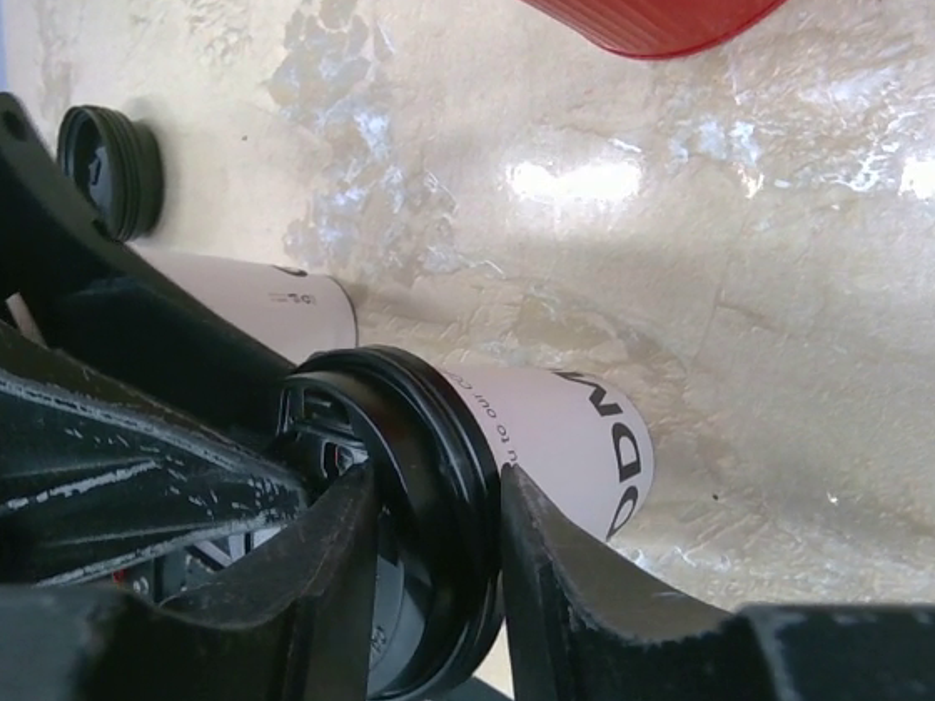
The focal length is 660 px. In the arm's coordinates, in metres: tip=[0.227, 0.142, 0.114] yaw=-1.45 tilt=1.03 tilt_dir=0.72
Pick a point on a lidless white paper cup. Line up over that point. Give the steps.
Lidless white paper cup: pixel (565, 426)
Where the gripper would land: (631, 437)
Error right in the image ≈ 0.006 m, after correcting for the viewing angle (in raw pixels, the point is left of the landing spot)
Error up in the image ≈ 0.009 m
Image right, in the arm's axes = (cos(yaw), sin(yaw)) = (cos(-1.45), sin(-1.45)) = (0.121, -0.993)
Image up, in the arm's axes = (-sin(yaw), cos(yaw)) = (0.993, 0.121)
Move = error right × image right + error up × image up = 0.006 × (0.121, -0.993) + 0.009 × (0.993, 0.121) = (0.010, -0.005) m
New position = tip + move = (0.227, 0.142) + (0.010, -0.005) = (0.237, 0.137) m
Length of the move = √(0.010² + (-0.005)²) = 0.011 m
Lined up to begin with (within 0.02 m)? 0.011 < 0.02, so yes
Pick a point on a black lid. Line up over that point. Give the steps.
Black lid: pixel (106, 151)
Where the gripper would land: (631, 437)
Error right in the image ≈ -0.368 m
Error up in the image ≈ 0.156 m
Image right, in the arm's axes = (cos(yaw), sin(yaw)) = (cos(-1.45), sin(-1.45)) = (0.121, -0.993)
Image up, in the arm's axes = (-sin(yaw), cos(yaw)) = (0.993, 0.121)
Move = error right × image right + error up × image up = -0.368 × (0.121, -0.993) + 0.156 × (0.993, 0.121) = (0.110, 0.384) m
New position = tip + move = (0.227, 0.142) + (0.110, 0.384) = (0.337, 0.526) m
Length of the move = √(0.110² + 0.384²) = 0.399 m
Lined up to begin with (within 0.02 m)? 0.399 ≥ 0.02, so no
